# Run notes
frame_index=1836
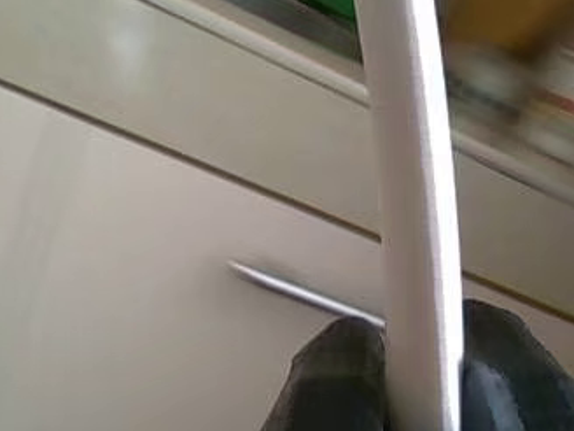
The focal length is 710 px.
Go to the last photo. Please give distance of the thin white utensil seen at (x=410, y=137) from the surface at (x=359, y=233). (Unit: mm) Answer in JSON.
{"answer_mm": 431}

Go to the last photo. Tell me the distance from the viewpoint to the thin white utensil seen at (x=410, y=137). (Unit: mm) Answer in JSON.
{"answer_mm": 68}

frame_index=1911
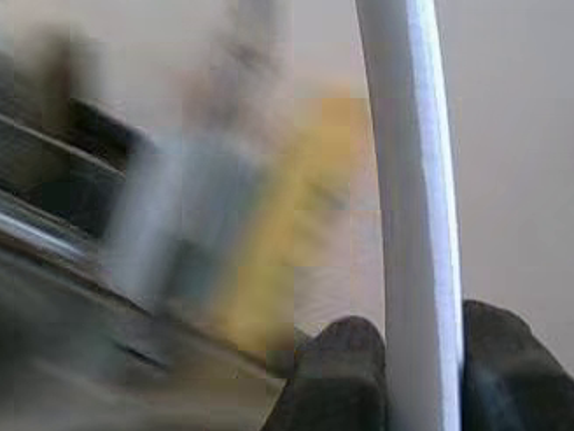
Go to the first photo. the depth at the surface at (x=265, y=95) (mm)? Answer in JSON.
{"answer_mm": 460}

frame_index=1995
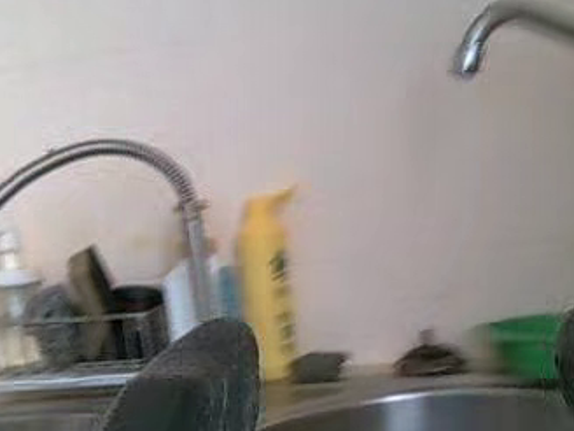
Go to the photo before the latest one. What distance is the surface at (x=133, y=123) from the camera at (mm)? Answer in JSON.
{"answer_mm": 546}

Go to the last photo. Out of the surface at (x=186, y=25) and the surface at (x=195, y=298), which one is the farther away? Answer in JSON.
{"answer": "surface at (x=186, y=25)"}

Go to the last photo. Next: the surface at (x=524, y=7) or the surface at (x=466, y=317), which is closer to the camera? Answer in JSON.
{"answer": "surface at (x=524, y=7)"}

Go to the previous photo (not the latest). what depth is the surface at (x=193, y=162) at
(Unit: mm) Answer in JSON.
{"answer_mm": 481}

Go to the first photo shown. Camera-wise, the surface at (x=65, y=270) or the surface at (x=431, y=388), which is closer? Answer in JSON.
{"answer": "surface at (x=431, y=388)"}

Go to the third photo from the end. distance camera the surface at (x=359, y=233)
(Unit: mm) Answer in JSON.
{"answer_mm": 497}

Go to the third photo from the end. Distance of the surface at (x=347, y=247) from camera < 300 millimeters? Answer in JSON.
{"answer": false}

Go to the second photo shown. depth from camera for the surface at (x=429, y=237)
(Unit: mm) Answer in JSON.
{"answer_mm": 72}

